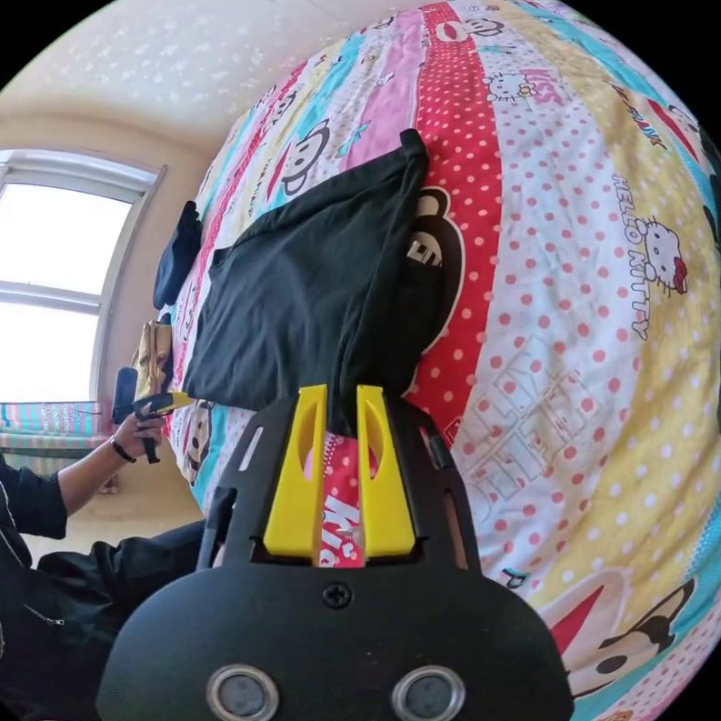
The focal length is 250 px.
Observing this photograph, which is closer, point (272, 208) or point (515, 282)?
point (515, 282)

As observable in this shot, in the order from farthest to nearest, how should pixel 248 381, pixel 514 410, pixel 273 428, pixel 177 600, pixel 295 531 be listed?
pixel 248 381
pixel 514 410
pixel 273 428
pixel 295 531
pixel 177 600

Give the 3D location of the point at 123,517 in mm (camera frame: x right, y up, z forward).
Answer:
(-1279, -802, 792)

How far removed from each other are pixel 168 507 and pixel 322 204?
1.58 m

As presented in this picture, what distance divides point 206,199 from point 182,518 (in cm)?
153.2

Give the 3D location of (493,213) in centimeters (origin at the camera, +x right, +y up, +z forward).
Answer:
(10.4, 11.7, 16.9)

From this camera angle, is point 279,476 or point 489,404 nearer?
point 279,476

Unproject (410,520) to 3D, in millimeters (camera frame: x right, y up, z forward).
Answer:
(15, -44, 61)

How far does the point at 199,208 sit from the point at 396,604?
1285 mm

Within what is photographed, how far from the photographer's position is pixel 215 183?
79.8cm

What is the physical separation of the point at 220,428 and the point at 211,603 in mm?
370

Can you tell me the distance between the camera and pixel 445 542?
0.05m

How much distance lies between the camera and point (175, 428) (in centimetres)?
47.4

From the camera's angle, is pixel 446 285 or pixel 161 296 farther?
pixel 161 296

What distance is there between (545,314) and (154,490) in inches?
72.73

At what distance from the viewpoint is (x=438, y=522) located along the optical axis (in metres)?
0.06

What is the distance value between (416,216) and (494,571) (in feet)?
0.91

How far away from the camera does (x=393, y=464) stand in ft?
0.26

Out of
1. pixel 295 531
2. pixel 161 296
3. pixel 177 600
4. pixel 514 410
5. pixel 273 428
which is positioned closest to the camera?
pixel 177 600

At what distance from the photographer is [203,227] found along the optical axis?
72.1 cm

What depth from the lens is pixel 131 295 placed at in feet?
3.52

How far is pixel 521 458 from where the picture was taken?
5.08 inches

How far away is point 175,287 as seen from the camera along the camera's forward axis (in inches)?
28.58
